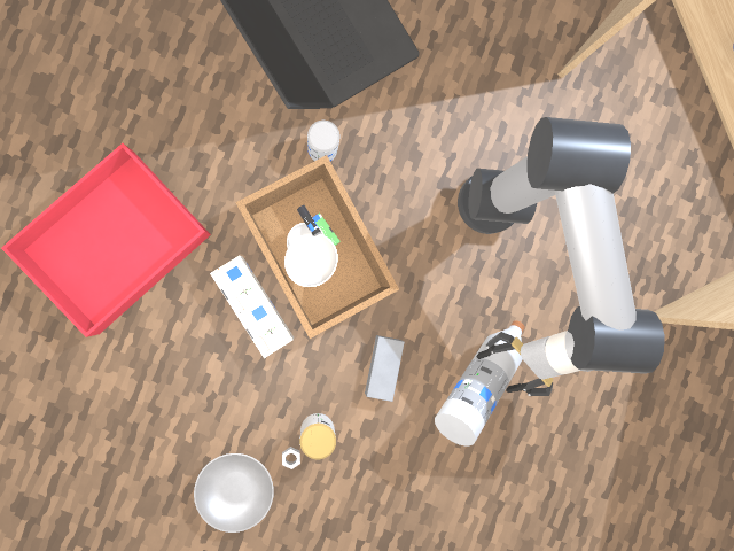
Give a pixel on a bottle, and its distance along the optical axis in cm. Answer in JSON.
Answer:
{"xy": [478, 392], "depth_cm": 122.6}

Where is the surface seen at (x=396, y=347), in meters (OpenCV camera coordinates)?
(0.063, 0.154, 1.358)

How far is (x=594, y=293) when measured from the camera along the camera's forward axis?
1000 millimetres

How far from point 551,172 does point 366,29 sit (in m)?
0.69

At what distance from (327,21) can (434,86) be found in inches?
10.92

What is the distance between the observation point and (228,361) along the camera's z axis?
1.38 m

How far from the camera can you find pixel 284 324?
4.483 feet

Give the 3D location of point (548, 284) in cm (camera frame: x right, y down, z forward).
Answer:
(41.7, 2.0, 144.5)

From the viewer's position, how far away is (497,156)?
1440 millimetres

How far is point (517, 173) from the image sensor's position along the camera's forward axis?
3.628ft

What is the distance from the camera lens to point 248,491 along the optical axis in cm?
137.0

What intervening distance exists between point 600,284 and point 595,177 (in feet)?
0.57

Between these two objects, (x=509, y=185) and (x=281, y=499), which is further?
(x=281, y=499)

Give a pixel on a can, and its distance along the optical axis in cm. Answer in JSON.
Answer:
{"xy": [322, 140], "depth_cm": 128.2}

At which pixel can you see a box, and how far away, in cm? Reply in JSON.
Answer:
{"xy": [252, 305], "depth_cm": 131.5}

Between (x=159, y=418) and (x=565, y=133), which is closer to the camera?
(x=565, y=133)

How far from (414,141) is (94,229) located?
72.5 cm

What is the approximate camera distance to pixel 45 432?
52.69 inches

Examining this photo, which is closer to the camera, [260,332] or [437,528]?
[260,332]

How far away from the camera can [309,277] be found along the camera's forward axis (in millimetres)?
1288
